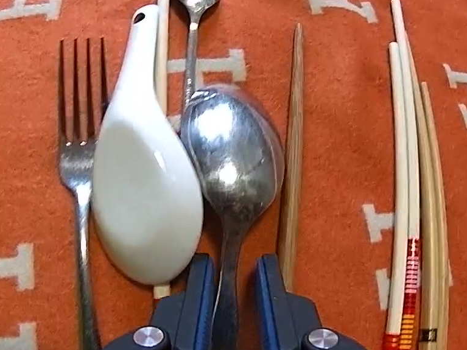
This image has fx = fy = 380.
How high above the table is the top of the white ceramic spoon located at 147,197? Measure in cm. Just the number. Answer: 2.3
